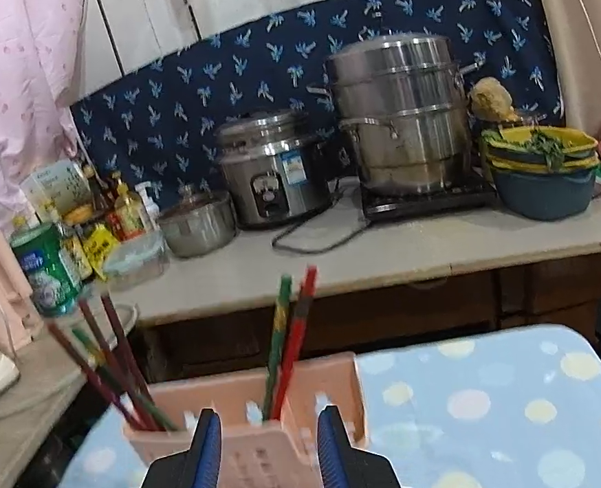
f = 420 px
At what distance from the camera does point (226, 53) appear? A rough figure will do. ~44 inches
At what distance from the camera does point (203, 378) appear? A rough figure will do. ~37 inches
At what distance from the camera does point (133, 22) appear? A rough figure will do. ~47 inches
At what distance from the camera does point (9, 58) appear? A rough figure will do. ~36 inches
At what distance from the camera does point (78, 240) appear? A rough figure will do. ~40 inches
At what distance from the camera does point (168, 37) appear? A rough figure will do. ~47 inches
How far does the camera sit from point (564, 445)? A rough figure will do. ~12 inches
